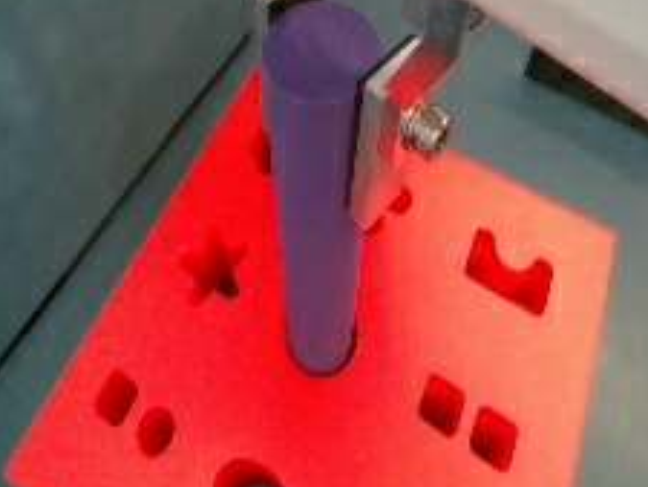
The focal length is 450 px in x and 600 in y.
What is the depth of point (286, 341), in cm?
22.8
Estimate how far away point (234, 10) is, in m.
0.375
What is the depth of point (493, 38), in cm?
37.7
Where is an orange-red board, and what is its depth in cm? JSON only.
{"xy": [442, 459], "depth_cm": 20.2}
